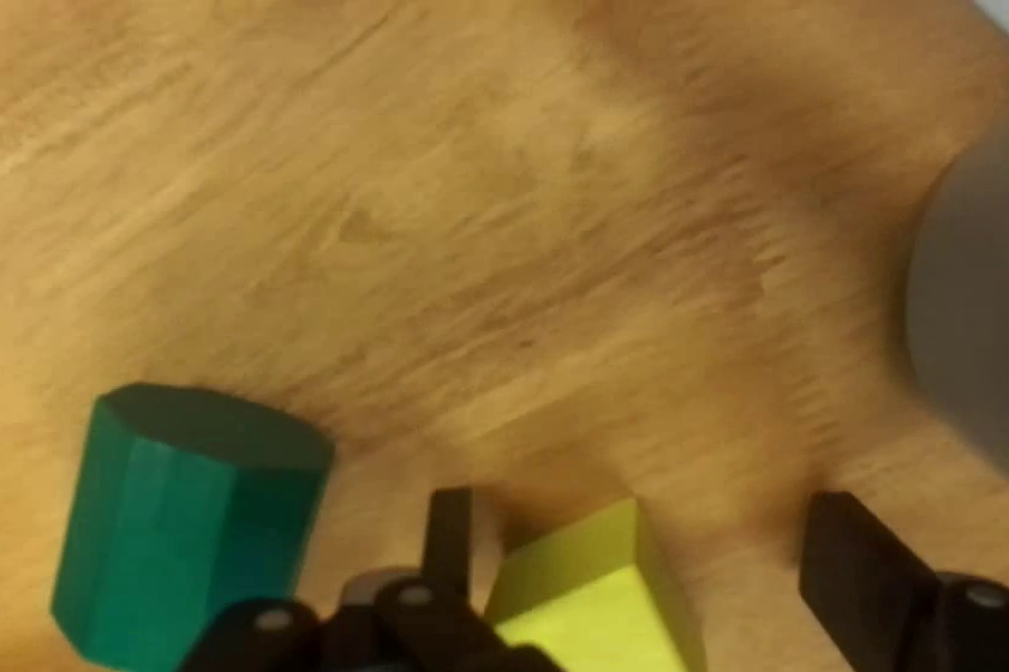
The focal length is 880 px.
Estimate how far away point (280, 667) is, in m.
0.105
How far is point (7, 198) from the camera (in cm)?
15.5
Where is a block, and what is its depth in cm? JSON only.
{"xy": [204, 466], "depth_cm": 12.8}
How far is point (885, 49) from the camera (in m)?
0.148
